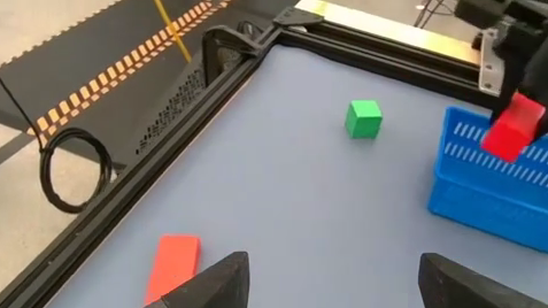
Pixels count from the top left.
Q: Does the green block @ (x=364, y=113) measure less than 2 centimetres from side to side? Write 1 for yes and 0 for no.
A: 0
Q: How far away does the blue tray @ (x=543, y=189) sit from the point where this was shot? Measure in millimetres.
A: 397 millimetres
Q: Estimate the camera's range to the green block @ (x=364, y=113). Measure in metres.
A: 0.404 metres
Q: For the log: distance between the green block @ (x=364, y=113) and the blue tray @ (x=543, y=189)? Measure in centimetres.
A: 20.9 centimetres
